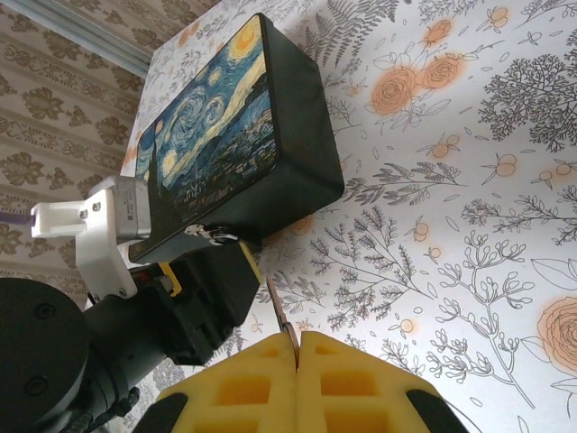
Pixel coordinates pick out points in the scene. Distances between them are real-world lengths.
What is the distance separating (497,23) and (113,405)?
356 mm

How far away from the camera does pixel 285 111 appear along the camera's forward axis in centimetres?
27.9

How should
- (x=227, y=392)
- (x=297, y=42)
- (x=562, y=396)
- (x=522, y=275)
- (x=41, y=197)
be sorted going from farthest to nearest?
(x=41, y=197), (x=297, y=42), (x=522, y=275), (x=562, y=396), (x=227, y=392)

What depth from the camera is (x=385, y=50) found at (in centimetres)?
32.2

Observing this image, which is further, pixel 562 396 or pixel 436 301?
pixel 436 301

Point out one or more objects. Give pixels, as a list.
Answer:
- key (281, 316)

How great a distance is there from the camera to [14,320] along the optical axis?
0.413 ft

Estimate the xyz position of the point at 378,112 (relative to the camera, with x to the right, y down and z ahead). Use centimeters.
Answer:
(7.7, -9.2, 31.0)

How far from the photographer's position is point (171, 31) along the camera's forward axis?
2.407 ft

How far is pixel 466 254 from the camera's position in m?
0.231

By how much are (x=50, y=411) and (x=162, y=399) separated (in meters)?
0.089

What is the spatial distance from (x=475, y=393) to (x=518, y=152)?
0.498 ft

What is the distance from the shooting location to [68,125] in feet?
2.443

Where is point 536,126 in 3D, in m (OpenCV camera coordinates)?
(0.156, -0.057, 0.220)

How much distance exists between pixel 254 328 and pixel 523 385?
0.228 metres

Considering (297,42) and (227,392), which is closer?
(227,392)

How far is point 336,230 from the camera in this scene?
0.309m

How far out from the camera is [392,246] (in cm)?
26.9
